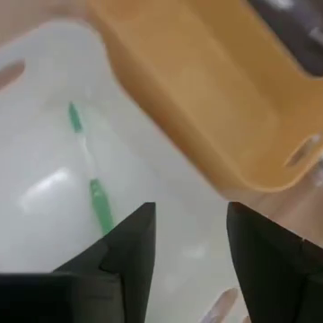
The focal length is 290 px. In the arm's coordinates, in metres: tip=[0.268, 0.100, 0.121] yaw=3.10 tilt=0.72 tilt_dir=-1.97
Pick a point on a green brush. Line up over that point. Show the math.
Green brush: pixel (91, 175)
Where the gripper would land: (135, 237)
Gap right in the image ~ -0.037 m
Gap up in the image ~ 0.046 m
Image right, in the arm's axes = (cos(yaw), sin(yaw)) = (cos(3.10), sin(3.10)) = (-0.999, 0.042)
Image up, in the arm's axes = (-sin(yaw), cos(yaw)) = (-0.042, -0.999)
Move = gap right * image right + gap up * image up = -0.037 * (-0.999, 0.042) + 0.046 * (-0.042, -0.999) = (0.035, -0.048) m
Goal = tip + move = (0.268, 0.100) + (0.035, -0.048) = (0.303, 0.052) m
Length of the move = sqrt(0.035**2 + (-0.048)**2) = 0.059 m
Lined up before the move (within 0.02 m)? 0.059 >= 0.02, so no
